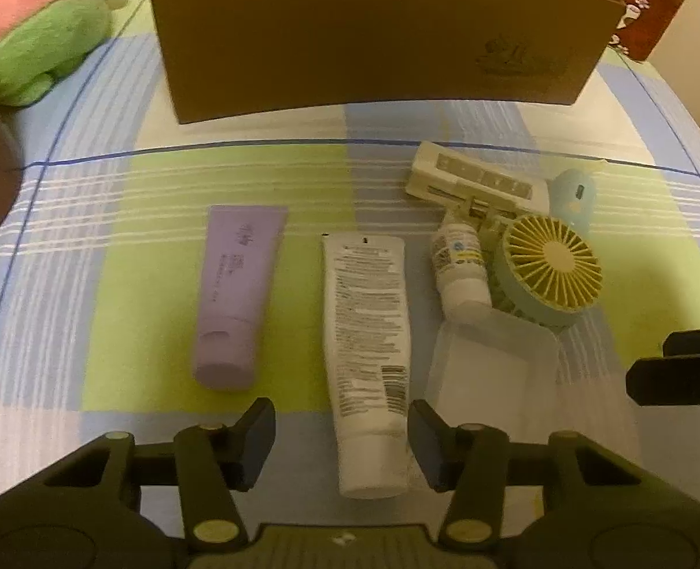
Q1. Can you estimate how far the white tube at pixel (367, 353) is from the brown box at pixel (378, 33)?
A1. ~0.200 m

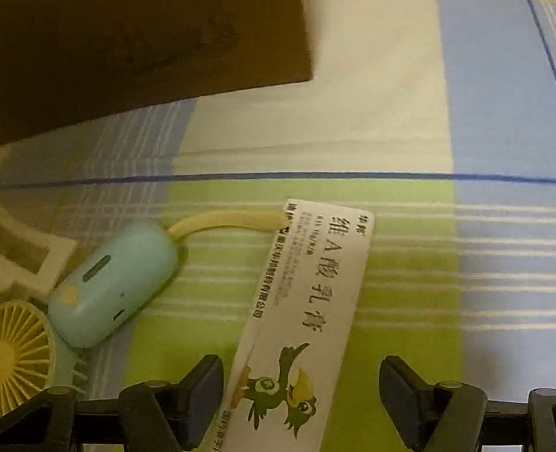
Q2. Can you estimate how far the plaid bedsheet at pixel (509, 100) is from the long white carton at pixel (303, 330)?
A2. ~0.175 m

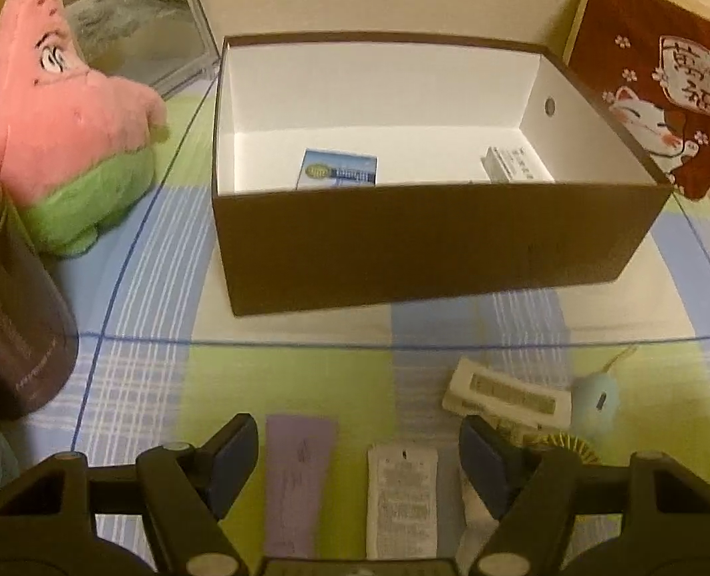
Q3. Can you estimate how far the purple tube at pixel (299, 488) is from the brown box at pixel (426, 253)?
A3. ~0.177 m

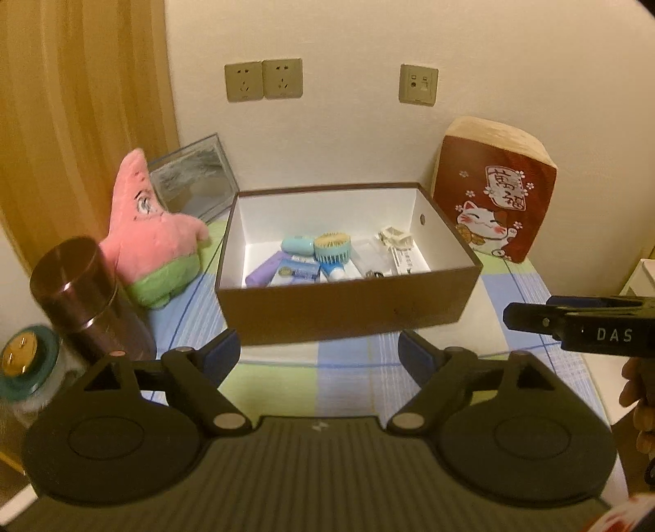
Q4. Can you estimate how far pixel (402, 58) is from the pink star plush at pixel (152, 241)?
A4. ~0.598 m

